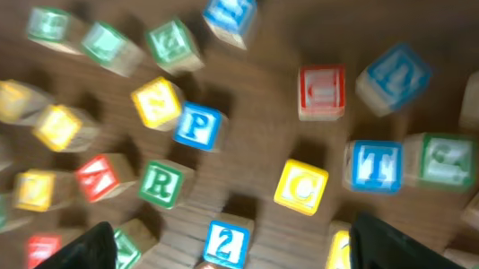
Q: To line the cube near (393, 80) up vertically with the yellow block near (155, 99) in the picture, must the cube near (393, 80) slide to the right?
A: No
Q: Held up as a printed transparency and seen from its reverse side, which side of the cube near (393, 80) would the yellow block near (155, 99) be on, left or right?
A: Right
